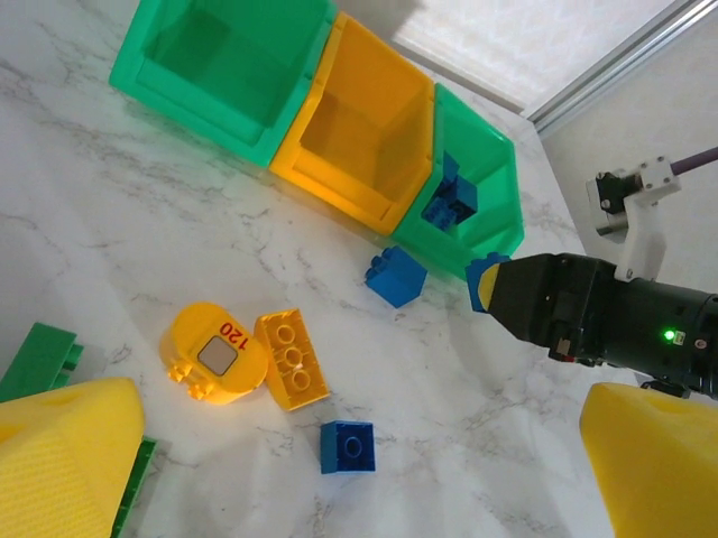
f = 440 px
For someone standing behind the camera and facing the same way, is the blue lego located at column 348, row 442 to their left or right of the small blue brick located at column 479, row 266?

left

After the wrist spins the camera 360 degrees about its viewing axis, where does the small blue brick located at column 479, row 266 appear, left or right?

right

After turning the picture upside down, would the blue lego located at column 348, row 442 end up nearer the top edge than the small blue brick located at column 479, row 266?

yes

